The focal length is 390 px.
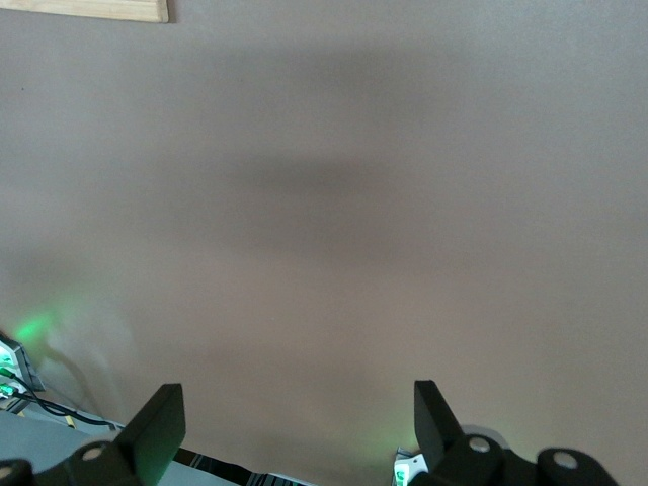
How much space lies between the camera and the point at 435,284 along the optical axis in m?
0.492

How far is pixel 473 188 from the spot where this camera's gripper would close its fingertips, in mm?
332

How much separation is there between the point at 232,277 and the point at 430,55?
0.396 metres

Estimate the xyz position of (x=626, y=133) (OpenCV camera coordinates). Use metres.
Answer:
(0.277, -0.103, 0.359)

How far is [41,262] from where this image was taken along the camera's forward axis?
70.3 centimetres

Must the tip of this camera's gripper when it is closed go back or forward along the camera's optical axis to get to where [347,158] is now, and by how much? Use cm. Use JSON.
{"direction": "forward", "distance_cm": 28.3}

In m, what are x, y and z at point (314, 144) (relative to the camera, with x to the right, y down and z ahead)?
(-0.014, -0.115, 0.450)

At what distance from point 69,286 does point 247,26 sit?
0.578 meters

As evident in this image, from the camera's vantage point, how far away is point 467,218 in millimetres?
440

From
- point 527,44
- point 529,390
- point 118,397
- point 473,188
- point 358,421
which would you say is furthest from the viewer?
point 118,397

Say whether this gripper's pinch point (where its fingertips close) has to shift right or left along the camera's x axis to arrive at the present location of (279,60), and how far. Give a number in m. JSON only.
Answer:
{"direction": "left", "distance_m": 0.039}

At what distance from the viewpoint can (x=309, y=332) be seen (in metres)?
0.594

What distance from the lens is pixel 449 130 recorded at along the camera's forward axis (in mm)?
402

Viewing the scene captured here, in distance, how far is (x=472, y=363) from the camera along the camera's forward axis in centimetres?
53.4

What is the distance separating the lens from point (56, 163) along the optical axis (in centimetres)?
57.8

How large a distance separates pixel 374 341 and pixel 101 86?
1.632ft

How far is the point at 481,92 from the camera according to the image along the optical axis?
0.377 m

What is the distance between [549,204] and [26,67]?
66.4 centimetres

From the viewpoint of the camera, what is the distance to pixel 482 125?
1.279ft

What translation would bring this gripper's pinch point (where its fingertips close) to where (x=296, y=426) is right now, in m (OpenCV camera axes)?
(-0.045, 0.275, 0.553)

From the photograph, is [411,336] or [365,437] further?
[365,437]

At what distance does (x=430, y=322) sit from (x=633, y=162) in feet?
0.927

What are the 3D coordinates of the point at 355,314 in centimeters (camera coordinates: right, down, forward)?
(4.1, 9.8, 55.2)

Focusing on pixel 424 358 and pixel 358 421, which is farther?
pixel 358 421

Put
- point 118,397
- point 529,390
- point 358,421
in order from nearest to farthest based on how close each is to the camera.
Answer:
1. point 529,390
2. point 358,421
3. point 118,397

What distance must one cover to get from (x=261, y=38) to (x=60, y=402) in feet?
3.270

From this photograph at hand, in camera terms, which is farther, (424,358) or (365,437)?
(365,437)
